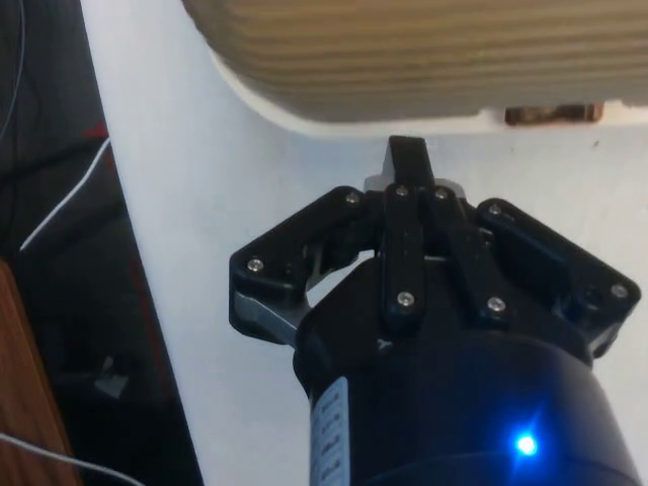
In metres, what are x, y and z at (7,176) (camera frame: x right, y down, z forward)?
(-0.638, -0.155, 1.245)

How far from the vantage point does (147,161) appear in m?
0.52

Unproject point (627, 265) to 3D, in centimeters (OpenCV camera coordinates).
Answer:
(21.7, 0.9, 44.8)

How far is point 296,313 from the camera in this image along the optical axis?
6.28 inches

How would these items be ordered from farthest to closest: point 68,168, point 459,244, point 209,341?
point 68,168
point 209,341
point 459,244

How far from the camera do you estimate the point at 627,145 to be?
0.41 metres

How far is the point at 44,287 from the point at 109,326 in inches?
7.39

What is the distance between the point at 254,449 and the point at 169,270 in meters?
0.21

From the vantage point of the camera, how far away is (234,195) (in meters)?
0.51

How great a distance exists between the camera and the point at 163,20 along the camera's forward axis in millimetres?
462

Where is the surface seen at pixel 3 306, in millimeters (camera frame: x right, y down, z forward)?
(-361, 59, 697)

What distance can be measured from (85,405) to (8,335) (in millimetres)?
1047

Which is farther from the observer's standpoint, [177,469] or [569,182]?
[177,469]

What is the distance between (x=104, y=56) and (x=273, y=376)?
313mm

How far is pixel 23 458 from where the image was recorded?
2.585 feet

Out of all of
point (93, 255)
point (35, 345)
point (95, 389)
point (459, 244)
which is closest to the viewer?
point (459, 244)

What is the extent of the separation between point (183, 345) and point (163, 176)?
0.17 meters

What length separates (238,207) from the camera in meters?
0.52

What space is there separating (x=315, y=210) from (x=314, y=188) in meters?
0.31

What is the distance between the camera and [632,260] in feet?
1.46

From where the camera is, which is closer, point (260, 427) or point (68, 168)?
point (260, 427)

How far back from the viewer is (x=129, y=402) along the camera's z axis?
5.343ft

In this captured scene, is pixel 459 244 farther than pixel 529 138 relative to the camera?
No
